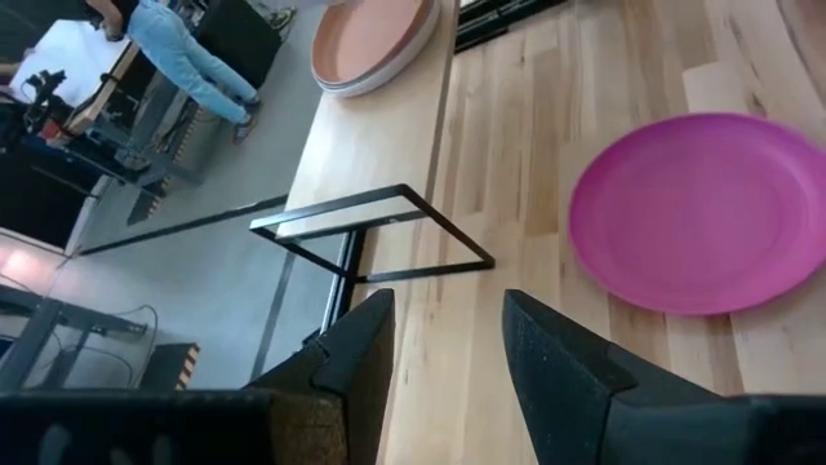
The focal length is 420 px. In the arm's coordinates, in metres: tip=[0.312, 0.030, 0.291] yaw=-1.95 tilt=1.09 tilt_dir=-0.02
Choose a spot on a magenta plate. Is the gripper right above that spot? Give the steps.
Magenta plate: at (698, 218)
Going straight down, the gripper lands at: (651, 456)
Offset right in the picture: about 0.095 m
Offset up in the picture: about 0.180 m
Picture right, in the arm's axes = (cos(yaw), sin(yaw)) = (cos(-1.95), sin(-1.95)) = (-0.370, -0.929)
Picture up, in the arm's axes = (-sin(yaw), cos(yaw)) = (0.929, -0.370)
Move = offset right * picture right + offset up * picture up = 0.095 * (-0.370, -0.929) + 0.180 * (0.929, -0.370) = (0.132, -0.155) m
Target = tip + move = (0.312, 0.030) + (0.132, -0.155) = (0.444, -0.125) m
Distance to move = sqrt(0.132^2 + (-0.155)^2) = 0.204 m
Lined up (within 0.02 m)? 0.204 >= 0.02, so no
